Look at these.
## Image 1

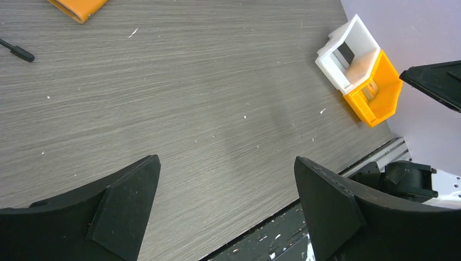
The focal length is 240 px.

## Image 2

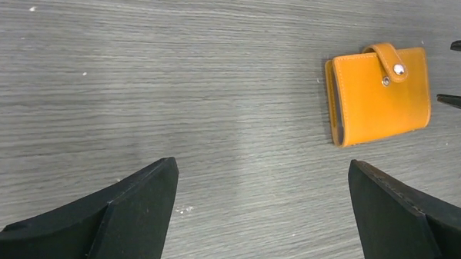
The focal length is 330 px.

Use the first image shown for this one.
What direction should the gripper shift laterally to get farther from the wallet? right
